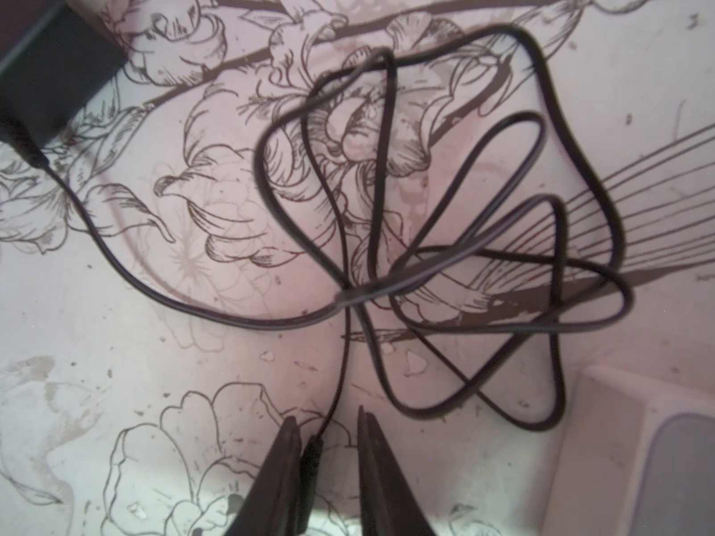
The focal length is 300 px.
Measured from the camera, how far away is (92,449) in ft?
0.33

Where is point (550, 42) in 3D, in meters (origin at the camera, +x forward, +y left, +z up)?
(0.096, -0.058, 0.064)

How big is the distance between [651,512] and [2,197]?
216mm

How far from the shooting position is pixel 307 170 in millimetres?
98

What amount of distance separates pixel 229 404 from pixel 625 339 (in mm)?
123

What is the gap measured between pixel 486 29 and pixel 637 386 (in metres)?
0.10

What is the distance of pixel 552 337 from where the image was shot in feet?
0.32

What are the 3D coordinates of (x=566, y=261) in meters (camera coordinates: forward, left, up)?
(0.097, -0.062, 0.002)

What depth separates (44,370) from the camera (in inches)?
3.99

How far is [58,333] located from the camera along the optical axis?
0.332 feet

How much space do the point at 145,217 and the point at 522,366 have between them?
0.433 ft

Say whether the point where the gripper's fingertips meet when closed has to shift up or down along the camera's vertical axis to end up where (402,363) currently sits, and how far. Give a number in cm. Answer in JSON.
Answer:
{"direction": "up", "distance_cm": 2.0}

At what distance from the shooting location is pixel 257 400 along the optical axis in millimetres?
100

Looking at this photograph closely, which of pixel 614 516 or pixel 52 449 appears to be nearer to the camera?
pixel 614 516

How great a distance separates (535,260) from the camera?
3.82 inches

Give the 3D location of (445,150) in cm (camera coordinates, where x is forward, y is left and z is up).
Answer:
(9.7, -2.7, 3.5)

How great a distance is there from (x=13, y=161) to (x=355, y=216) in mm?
130

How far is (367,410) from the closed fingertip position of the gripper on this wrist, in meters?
0.01

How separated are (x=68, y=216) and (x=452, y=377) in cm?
14.4

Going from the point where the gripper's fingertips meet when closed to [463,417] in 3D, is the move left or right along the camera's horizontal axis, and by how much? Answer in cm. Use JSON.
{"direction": "right", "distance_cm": 4.3}

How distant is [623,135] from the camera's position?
0.316 ft

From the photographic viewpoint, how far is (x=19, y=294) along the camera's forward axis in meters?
0.10

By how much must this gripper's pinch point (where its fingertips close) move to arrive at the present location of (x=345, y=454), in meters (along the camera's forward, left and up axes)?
(0.005, -0.006, -0.008)
